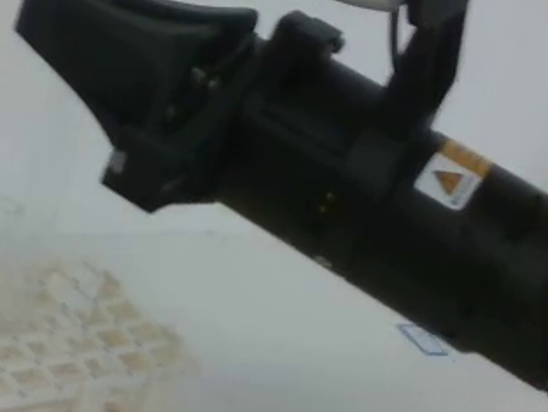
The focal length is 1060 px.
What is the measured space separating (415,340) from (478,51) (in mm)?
239

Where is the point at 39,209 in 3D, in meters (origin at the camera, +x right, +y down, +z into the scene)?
(-0.160, 0.002, 0.713)

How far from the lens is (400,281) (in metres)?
0.378

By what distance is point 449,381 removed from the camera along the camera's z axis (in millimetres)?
758

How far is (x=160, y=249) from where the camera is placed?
2.699ft

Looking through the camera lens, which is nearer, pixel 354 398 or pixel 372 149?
pixel 372 149

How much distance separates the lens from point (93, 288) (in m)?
0.556

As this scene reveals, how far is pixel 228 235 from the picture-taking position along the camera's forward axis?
899 mm

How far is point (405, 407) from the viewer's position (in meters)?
0.701

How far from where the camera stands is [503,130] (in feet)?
3.102

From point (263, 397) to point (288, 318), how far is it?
127 millimetres

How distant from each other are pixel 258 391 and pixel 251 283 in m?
0.166

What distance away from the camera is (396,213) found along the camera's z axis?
1.216ft

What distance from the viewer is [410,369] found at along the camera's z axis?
0.758 metres

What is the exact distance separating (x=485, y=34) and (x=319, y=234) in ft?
1.736

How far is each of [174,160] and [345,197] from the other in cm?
6.1

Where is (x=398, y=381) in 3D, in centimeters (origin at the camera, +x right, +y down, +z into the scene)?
(8.4, 12.0, 73.4)

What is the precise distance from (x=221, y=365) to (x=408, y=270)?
32.0cm

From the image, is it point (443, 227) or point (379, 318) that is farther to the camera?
point (379, 318)

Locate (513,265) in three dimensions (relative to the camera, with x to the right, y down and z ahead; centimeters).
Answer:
(7.9, 2.0, 36.5)

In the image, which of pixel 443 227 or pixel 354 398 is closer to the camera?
pixel 443 227
